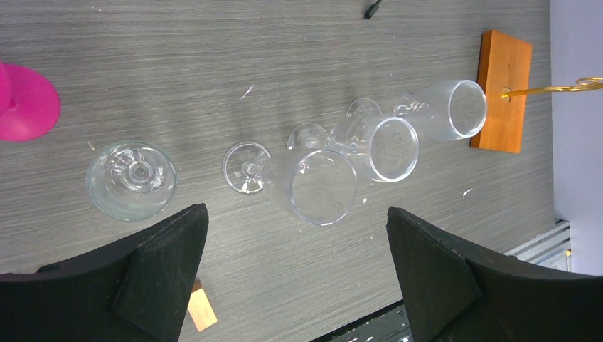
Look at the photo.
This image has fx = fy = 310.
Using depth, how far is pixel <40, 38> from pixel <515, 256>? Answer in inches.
I get 33.7 in.
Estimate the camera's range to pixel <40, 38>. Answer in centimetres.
It's roughly 30.6 cm from the lens.
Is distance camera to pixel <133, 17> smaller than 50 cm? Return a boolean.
true
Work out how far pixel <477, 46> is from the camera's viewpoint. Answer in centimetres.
Estimated at 55.9 cm.
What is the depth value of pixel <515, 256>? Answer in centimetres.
It's about 65.0 cm away.
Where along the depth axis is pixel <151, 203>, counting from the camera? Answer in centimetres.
25.1 cm.
